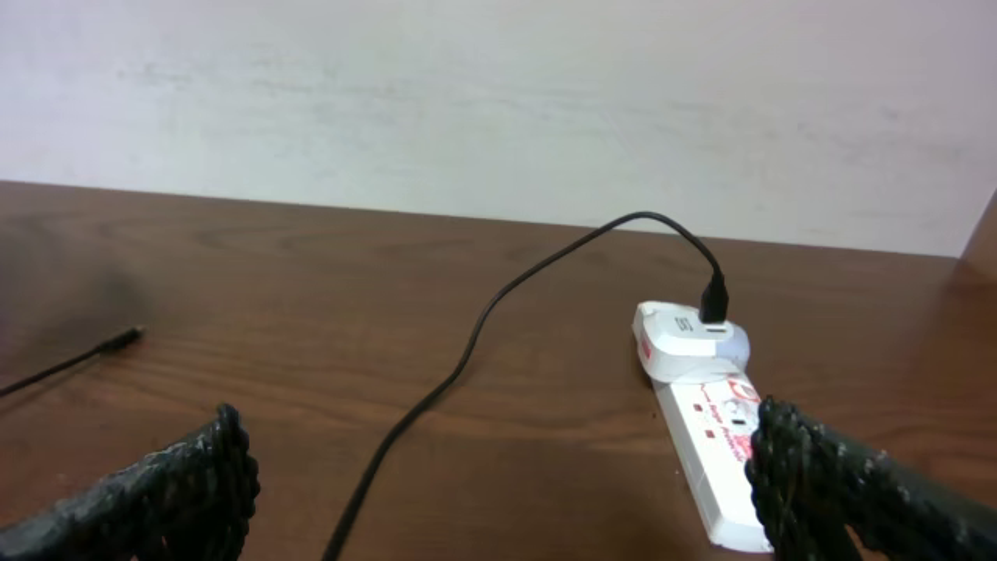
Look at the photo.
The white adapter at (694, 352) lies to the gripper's right.
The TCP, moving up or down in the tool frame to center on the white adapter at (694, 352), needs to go 10.9 cm down.
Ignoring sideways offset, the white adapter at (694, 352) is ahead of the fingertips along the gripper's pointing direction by 20.7 cm.
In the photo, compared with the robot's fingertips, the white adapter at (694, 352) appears higher.
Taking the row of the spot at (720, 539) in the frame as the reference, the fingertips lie above it.
